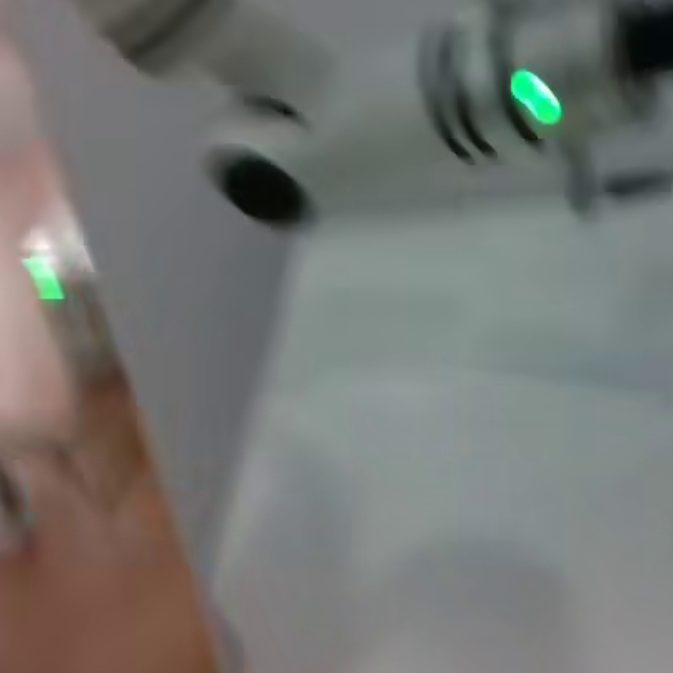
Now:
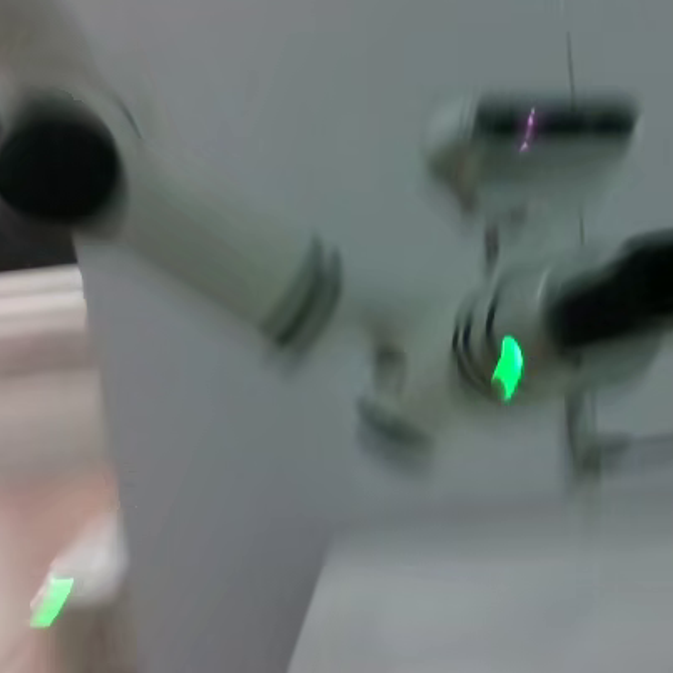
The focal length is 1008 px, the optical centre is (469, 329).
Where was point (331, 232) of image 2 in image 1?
out of view
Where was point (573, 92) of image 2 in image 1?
out of view
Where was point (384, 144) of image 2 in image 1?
out of view
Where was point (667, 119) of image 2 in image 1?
out of view
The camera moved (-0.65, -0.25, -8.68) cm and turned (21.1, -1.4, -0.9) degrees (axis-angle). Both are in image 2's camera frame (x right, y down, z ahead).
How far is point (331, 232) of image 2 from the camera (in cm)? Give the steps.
Match in image 1: out of view, so can't triangulate
Depth ≈ 75.2 cm
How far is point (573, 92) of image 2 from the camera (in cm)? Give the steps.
Match in image 1: out of view, so can't triangulate
Depth ≈ 73.2 cm
